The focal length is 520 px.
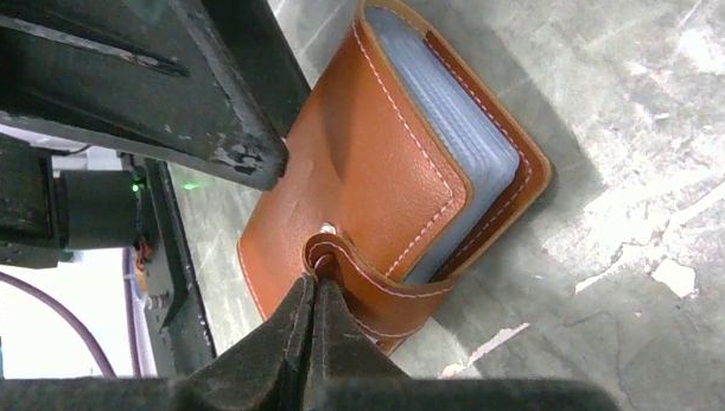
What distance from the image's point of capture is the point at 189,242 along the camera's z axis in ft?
1.150

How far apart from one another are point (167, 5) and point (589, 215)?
4.26 inches

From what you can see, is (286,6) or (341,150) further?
(286,6)

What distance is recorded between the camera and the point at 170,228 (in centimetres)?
37.2

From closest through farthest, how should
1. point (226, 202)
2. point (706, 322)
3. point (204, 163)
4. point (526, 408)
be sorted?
1. point (526, 408)
2. point (706, 322)
3. point (204, 163)
4. point (226, 202)

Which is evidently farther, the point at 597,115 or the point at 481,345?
the point at 481,345

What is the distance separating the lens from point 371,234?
13.7 centimetres

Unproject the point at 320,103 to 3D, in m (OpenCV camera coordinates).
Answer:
(-0.012, -0.030, 0.153)

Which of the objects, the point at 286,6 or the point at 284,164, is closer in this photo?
the point at 284,164

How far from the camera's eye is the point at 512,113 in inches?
5.23

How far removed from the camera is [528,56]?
12.9 centimetres

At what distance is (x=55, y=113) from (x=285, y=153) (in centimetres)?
5.9

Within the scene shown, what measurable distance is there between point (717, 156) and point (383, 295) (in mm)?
78

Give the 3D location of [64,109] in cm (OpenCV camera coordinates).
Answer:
(-7.7, -2.5, 12.9)

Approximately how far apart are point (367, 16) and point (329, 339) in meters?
0.090

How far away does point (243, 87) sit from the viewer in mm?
130

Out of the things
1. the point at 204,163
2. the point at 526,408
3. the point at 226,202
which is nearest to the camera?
the point at 526,408

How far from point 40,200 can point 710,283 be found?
37.8cm

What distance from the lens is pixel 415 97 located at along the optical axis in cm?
13.0

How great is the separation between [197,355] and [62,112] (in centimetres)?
24.7

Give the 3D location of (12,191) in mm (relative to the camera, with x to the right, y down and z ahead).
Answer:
(-229, -9, 324)

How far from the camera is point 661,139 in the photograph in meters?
0.105

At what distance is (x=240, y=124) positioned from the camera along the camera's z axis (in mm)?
132
